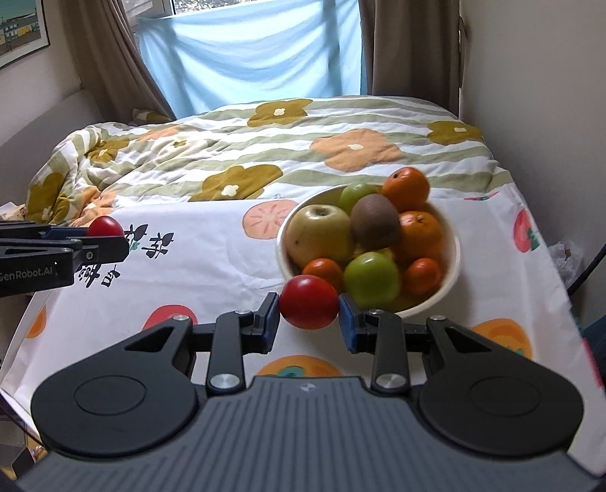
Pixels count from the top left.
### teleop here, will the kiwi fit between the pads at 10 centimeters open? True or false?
true

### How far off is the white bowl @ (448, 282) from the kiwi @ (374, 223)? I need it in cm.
9.1 centimeters

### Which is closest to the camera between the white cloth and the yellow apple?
the yellow apple

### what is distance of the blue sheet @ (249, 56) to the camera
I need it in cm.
134.3 centimeters

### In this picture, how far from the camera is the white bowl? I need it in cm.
23.9 centimeters

